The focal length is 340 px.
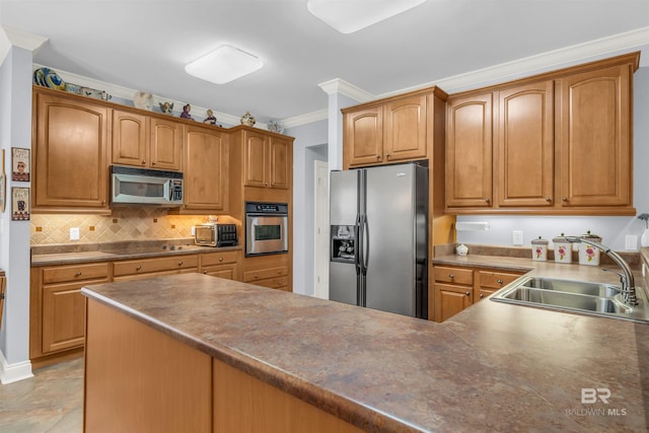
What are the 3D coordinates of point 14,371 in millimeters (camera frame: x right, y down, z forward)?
(-2368, 1186, 2600)

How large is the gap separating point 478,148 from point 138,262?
3402mm

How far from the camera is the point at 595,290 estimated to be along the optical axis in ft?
6.49

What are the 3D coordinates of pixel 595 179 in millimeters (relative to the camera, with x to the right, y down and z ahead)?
(2055, -277, 2576)

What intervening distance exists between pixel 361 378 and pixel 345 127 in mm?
3247

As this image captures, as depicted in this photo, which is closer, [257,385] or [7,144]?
[257,385]

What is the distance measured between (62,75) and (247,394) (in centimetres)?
389

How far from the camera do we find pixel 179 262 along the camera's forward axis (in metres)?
3.62

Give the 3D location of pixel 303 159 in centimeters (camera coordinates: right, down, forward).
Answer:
(-31, -83, 500)

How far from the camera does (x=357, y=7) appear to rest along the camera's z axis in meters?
2.03

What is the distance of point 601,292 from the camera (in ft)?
6.37

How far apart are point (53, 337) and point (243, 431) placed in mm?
2887

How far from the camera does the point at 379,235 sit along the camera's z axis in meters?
3.08

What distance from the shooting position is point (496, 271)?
2715 millimetres

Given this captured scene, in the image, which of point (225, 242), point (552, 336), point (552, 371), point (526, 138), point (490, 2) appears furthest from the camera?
point (225, 242)

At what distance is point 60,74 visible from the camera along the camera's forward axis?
3322 millimetres

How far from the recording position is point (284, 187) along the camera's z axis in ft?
15.6

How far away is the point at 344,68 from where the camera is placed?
329 cm

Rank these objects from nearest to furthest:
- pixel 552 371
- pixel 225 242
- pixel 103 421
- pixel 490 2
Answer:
pixel 552 371, pixel 103 421, pixel 490 2, pixel 225 242

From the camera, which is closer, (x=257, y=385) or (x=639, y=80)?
(x=257, y=385)

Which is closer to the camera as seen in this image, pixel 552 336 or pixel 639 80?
pixel 552 336

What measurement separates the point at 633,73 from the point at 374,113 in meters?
2.01

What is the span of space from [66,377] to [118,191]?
1665mm
